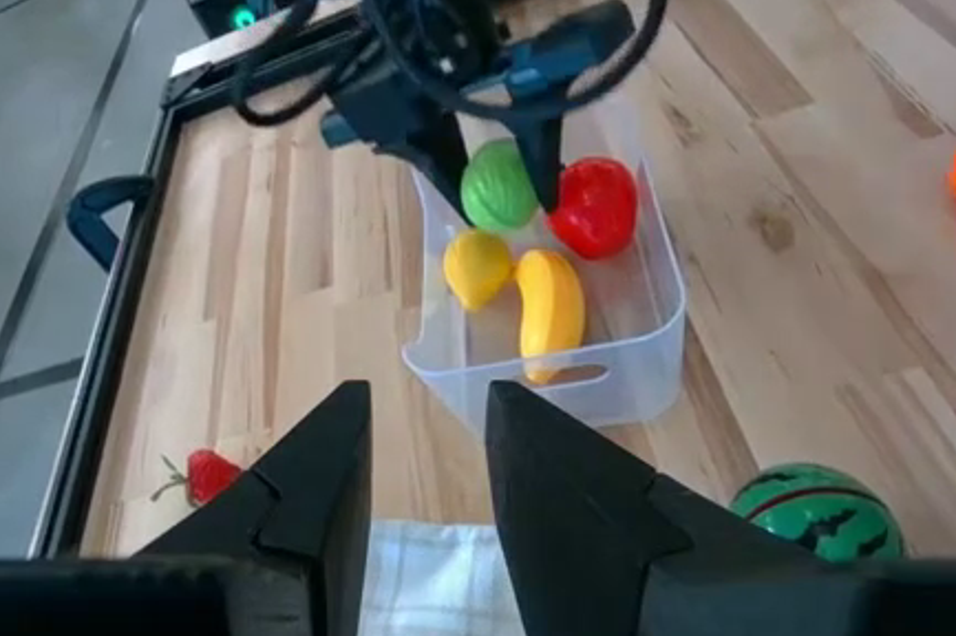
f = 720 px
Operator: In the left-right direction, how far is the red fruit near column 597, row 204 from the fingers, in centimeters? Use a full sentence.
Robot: The lateral offset of the red fruit near column 597, row 204 from the gripper fingertips is 12.0 cm right.
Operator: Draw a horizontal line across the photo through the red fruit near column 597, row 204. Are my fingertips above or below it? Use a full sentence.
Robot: In the photo, the fingertips are below the red fruit near column 597, row 204.
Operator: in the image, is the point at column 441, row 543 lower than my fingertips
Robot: Yes.
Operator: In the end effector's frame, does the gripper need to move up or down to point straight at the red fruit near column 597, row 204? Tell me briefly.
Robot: You'd move down.
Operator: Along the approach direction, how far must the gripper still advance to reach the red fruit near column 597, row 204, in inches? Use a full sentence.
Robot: Projected onto the approach axis, the distance from the fingertips to the red fruit near column 597, row 204 comes to 12.6 in.
